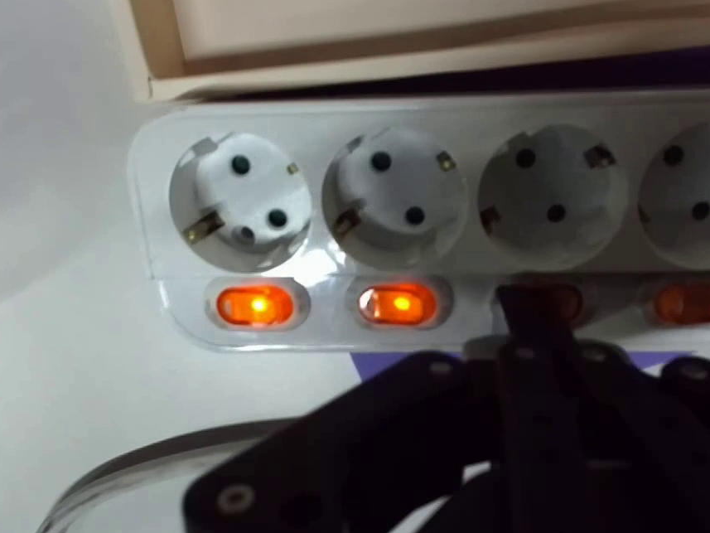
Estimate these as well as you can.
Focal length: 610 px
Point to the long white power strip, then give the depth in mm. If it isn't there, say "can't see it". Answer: (470, 250), 168 mm
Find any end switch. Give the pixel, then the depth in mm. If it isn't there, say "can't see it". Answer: (255, 304), 180 mm
